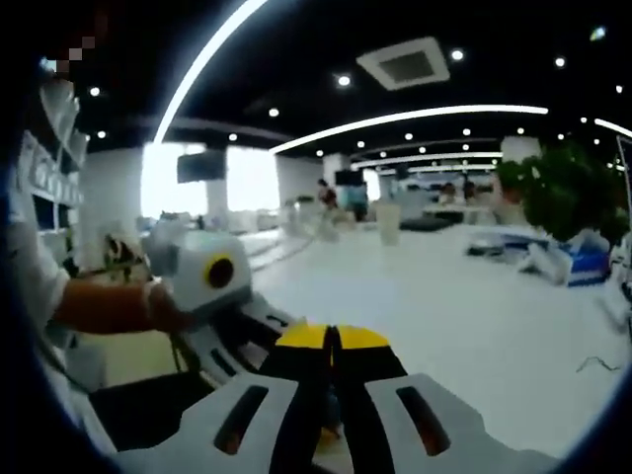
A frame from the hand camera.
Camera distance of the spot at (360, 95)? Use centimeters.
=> Depth: 320 cm.
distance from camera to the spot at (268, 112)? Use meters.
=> Roughly 3.69 m from the viewpoint.
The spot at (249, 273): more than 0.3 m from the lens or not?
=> no
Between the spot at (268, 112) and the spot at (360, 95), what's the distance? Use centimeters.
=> Estimated: 188 cm.
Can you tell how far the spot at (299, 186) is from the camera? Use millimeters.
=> Maybe 5860 mm.
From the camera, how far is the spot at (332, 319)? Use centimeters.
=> I'd say 25 cm.
